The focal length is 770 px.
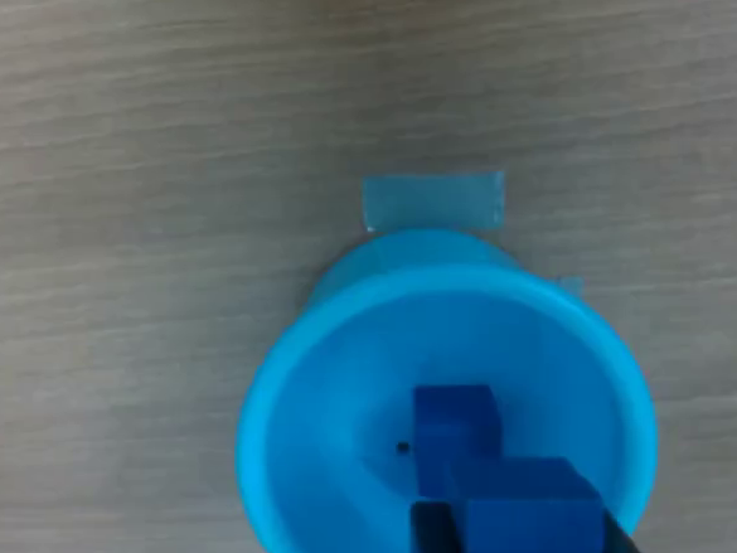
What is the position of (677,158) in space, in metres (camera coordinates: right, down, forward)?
(0.093, -0.036, 0.238)

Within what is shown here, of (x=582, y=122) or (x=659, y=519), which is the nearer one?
(x=582, y=122)

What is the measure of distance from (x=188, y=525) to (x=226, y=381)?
0.06 m

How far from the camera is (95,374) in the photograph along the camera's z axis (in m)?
0.26

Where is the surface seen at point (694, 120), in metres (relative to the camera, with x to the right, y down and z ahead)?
(0.097, -0.047, 0.235)

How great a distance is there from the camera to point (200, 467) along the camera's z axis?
0.882ft

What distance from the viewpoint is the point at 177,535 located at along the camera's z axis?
0.28 m

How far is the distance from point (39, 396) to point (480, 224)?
15.8 cm

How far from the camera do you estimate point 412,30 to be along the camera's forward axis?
0.23 metres

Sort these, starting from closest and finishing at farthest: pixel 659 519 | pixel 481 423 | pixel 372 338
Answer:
pixel 481 423 < pixel 372 338 < pixel 659 519

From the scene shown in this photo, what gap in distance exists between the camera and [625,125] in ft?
0.77

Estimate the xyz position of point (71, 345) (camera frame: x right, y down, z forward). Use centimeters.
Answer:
(-9.9, 2.3, 25.5)

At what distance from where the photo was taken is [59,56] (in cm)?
22.8

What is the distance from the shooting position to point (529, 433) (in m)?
0.24

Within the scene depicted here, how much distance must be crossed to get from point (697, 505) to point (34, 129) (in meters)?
0.25

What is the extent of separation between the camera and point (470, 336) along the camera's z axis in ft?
0.81

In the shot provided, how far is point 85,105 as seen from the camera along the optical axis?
232 millimetres

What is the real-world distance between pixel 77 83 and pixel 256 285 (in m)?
0.08

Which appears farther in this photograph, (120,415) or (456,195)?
(120,415)

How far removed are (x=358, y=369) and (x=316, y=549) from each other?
0.07 m

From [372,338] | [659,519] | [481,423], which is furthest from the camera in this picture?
[659,519]

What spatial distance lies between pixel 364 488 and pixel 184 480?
6.9 cm

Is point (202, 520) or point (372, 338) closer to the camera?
point (372, 338)
